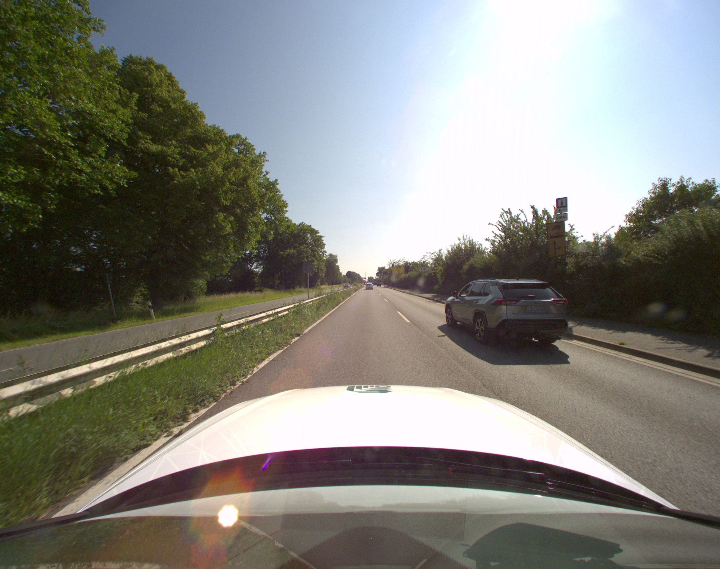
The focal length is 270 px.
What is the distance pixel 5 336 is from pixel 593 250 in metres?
22.7

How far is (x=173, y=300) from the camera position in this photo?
35882mm

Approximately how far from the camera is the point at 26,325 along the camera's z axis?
1165cm

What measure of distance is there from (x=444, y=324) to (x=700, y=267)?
6.66m

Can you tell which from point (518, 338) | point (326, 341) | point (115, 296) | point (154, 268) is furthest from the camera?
point (115, 296)

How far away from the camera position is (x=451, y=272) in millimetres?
26826

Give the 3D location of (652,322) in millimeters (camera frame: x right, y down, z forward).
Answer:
(8342, 1152, 7829)

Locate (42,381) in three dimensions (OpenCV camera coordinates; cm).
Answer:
(-300, 91, 250)

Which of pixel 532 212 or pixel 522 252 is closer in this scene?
pixel 532 212

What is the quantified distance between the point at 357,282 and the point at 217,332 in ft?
233

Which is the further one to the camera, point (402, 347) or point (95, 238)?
point (95, 238)

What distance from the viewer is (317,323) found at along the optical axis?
10.6 m

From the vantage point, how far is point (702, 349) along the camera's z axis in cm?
547

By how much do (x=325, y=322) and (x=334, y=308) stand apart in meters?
6.00

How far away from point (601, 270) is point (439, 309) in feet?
25.1

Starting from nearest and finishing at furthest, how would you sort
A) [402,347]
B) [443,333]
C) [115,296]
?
[402,347] < [443,333] < [115,296]

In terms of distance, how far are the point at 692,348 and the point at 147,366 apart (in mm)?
9681

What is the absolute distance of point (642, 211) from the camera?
16.4m

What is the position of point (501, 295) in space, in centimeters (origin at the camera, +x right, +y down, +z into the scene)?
(314, 28, 620)

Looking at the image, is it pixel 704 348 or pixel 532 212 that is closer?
pixel 704 348

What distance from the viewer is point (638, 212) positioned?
16311 mm

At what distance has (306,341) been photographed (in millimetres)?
7217

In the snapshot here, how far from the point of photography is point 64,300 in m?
22.6
